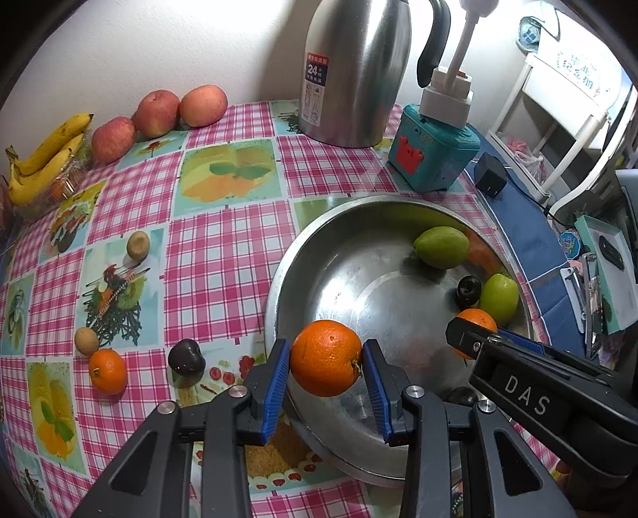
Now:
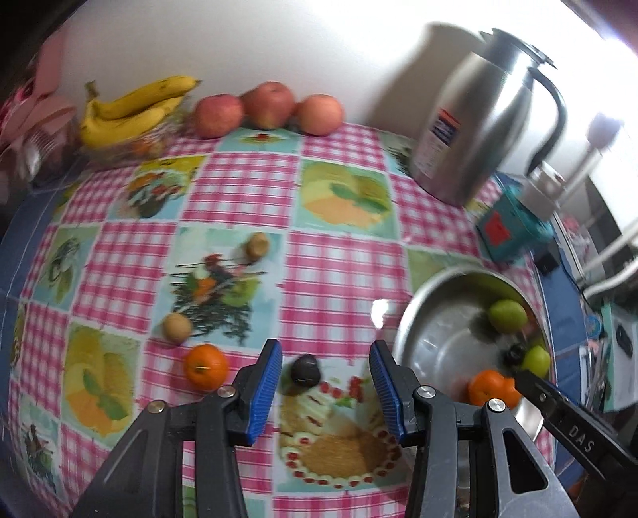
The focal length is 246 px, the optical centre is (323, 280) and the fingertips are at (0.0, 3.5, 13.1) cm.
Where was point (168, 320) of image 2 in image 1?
[76, 336]
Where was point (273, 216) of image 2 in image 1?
[156, 214]
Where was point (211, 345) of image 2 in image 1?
[106, 349]
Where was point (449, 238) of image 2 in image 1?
[351, 180]
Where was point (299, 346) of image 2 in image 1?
[184, 333]
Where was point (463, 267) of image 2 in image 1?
[357, 200]
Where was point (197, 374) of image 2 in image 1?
[96, 379]
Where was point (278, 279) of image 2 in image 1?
[161, 271]
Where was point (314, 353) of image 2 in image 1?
[198, 337]
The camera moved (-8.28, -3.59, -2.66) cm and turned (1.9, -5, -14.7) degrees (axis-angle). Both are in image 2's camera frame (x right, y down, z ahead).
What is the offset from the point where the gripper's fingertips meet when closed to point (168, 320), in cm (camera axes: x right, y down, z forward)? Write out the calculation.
Same point in image 1: (76, 336)
Lens distortion: too large to triangulate
Estimated depth ≈ 17.3 cm
Right of the camera ≈ -12.9 cm
Down from the camera ≈ 3.3 cm
From the fingertips = (right, down, depth) - fingertips = (-12.9, 3.3, 17.3) - (0.0, 3.5, 13.1) = (-12.9, -0.2, 4.2) cm
If I closed now, would that point be between the fingertips? no
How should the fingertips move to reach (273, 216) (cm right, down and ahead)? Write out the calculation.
Same point in image 1: (156, 214)
Lens distortion: too large to triangulate
Estimated depth ≈ 25.5 cm
Right of the camera ≈ -5.4 cm
Down from the camera ≈ -6.9 cm
From the fingertips = (right, down, depth) - fingertips = (-5.4, -6.9, 25.5) - (0.0, 3.5, 13.1) = (-5.4, -10.4, 12.4) cm
If I closed now, would that point be between the fingertips? no
